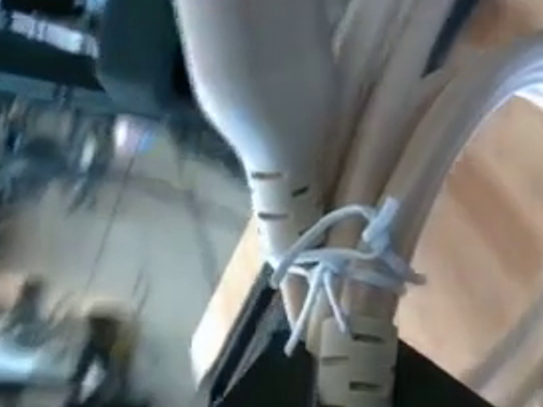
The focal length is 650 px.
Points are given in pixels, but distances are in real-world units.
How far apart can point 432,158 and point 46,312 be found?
15.735ft

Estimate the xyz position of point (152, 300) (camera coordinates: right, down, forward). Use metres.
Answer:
(-0.711, 0.584, 3.877)

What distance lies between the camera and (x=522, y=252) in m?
0.393

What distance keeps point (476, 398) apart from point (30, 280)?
485.5cm

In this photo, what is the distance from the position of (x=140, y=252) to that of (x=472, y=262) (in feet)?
12.991

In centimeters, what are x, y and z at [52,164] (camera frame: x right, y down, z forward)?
(-162.0, -28.2, 488.9)

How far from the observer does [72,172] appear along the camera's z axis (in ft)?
16.139

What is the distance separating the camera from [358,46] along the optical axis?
0.094 metres

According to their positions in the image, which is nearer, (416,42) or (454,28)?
(416,42)

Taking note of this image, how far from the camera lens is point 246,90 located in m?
0.087

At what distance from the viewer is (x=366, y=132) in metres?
0.093

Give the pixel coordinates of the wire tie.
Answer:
(344, 264)

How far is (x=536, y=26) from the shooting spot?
0.429 meters

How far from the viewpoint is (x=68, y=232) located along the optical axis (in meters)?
4.814

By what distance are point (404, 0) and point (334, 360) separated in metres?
0.052

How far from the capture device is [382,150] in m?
0.092

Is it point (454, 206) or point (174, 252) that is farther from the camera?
point (174, 252)

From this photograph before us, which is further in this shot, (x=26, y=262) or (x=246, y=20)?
(x=26, y=262)
